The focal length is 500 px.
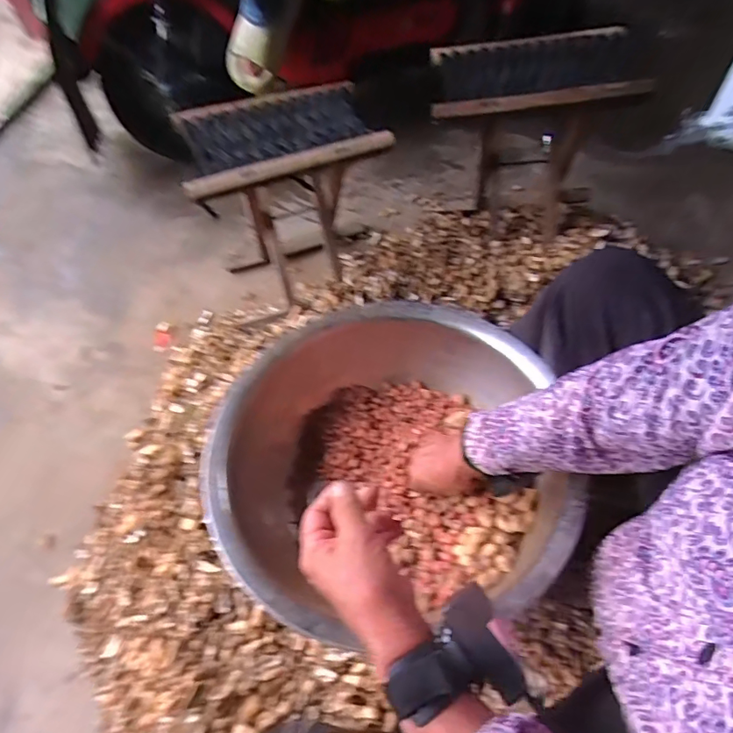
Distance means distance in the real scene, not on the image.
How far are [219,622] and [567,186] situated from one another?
95.0cm

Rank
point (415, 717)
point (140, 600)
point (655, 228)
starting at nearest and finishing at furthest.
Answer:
point (415, 717) < point (140, 600) < point (655, 228)

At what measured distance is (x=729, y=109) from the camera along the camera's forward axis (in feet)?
3.41

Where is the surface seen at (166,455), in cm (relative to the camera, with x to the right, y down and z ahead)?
(-32.7, 14.5, 81.3)

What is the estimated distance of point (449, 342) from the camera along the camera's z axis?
73.7 centimetres

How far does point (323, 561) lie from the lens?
1.181 feet

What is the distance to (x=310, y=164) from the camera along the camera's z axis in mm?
717

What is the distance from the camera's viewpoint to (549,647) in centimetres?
63.1

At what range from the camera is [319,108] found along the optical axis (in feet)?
2.63

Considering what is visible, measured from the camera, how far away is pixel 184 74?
102.4cm

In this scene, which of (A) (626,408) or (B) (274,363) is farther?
(B) (274,363)

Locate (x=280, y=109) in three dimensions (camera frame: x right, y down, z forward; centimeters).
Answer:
(-14.0, -41.9, 81.1)

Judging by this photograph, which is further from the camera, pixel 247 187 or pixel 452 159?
pixel 452 159

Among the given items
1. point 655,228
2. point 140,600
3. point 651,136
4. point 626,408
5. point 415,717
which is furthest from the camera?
point 651,136

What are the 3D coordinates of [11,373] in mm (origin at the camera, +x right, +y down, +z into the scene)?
(-678, 14, 954)

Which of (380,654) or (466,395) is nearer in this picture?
(380,654)

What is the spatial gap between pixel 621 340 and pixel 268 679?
24.10 inches

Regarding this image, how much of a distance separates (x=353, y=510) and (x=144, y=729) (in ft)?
1.69

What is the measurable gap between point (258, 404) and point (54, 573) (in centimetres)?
42.7

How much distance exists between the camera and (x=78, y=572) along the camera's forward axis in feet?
2.52

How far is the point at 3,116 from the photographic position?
1302 mm

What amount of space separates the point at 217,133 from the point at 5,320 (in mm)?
610

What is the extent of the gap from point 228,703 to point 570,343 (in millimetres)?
618
